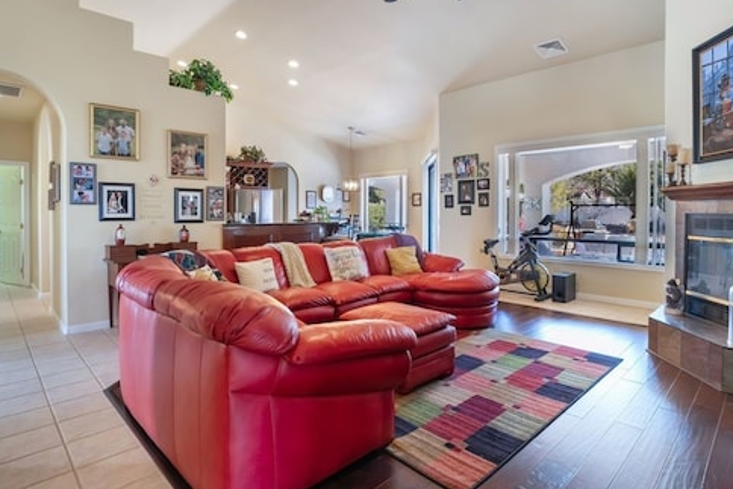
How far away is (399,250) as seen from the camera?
5121mm

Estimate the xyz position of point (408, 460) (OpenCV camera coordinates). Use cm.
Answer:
(21, 109, 209)

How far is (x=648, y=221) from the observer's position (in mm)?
5221

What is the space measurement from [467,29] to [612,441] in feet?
16.7

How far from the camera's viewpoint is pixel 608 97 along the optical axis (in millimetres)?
5380

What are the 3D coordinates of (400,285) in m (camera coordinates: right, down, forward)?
(0.39, 0.45, 4.54)

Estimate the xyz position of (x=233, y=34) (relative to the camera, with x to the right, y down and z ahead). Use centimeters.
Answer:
(-206, -329, 630)

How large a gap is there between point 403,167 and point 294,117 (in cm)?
285

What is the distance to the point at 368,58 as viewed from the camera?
639 cm

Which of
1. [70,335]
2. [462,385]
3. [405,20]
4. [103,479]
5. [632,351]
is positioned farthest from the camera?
[405,20]

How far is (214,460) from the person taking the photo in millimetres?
1631

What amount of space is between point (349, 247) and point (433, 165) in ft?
17.0

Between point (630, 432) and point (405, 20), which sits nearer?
point (630, 432)

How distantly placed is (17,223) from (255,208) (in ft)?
14.0

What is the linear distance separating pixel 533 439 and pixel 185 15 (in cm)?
642

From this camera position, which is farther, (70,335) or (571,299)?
(571,299)

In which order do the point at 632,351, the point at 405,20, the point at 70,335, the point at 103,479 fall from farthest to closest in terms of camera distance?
the point at 405,20, the point at 70,335, the point at 632,351, the point at 103,479

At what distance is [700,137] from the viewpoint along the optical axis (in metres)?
3.47

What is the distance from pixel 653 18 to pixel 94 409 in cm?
662

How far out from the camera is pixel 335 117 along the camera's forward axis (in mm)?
9037

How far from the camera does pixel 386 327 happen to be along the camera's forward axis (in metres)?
1.93

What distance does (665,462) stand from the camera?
2061 mm

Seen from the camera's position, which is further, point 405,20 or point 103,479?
point 405,20
